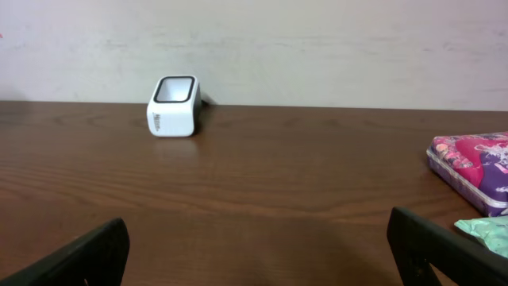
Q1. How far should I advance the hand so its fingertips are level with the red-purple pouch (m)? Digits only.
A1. 0.222

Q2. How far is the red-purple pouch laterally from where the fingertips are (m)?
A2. 0.280 to the right

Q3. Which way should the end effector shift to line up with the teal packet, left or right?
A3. right

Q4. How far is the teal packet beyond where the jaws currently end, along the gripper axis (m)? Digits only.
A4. 0.139

